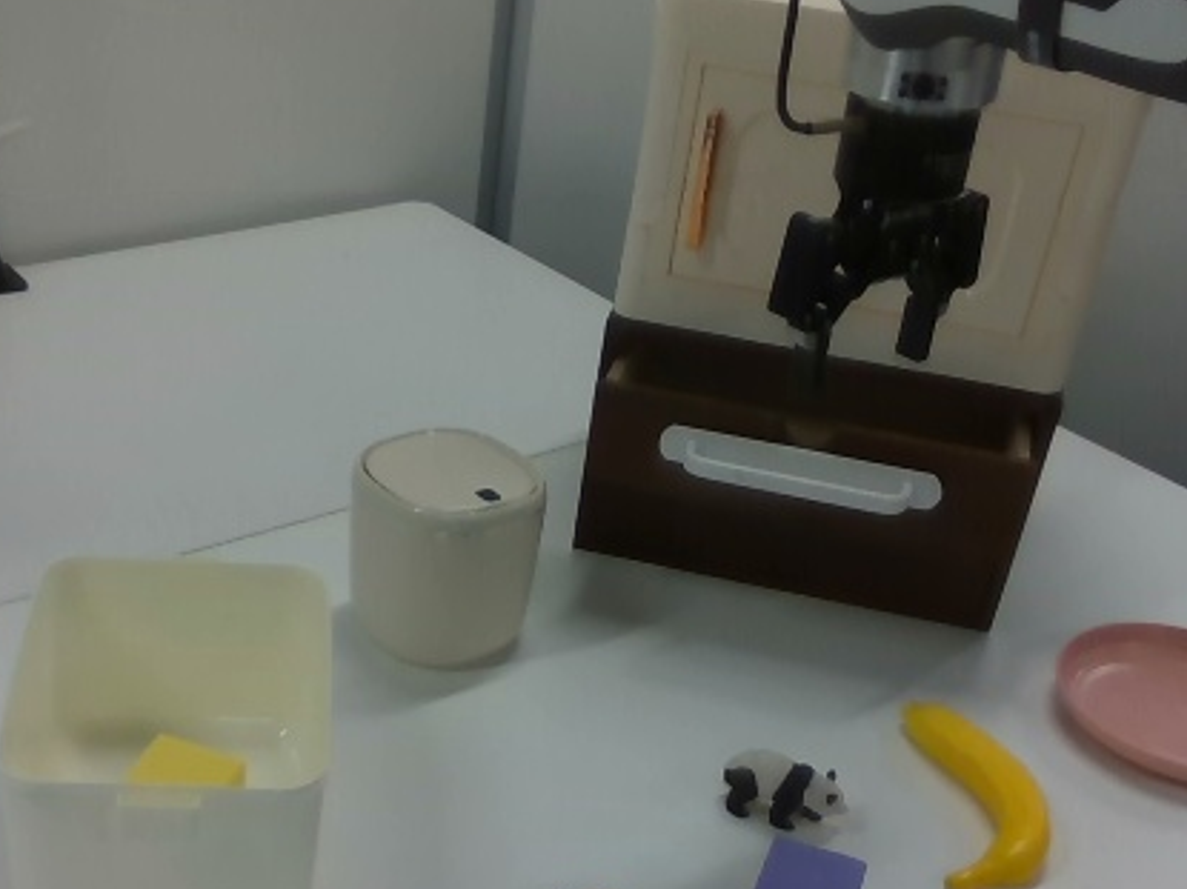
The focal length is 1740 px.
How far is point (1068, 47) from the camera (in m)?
0.751
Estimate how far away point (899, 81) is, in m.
0.950
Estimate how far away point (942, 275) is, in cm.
105.6
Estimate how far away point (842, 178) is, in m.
1.006
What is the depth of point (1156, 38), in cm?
71.6
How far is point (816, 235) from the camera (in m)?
0.990
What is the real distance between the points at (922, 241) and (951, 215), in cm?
4.2
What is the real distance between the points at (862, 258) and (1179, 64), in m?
0.311
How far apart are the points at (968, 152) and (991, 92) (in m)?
0.036
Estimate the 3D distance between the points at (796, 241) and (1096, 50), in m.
0.275
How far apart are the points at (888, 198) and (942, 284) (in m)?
0.100
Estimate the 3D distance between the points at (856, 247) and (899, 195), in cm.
3.9
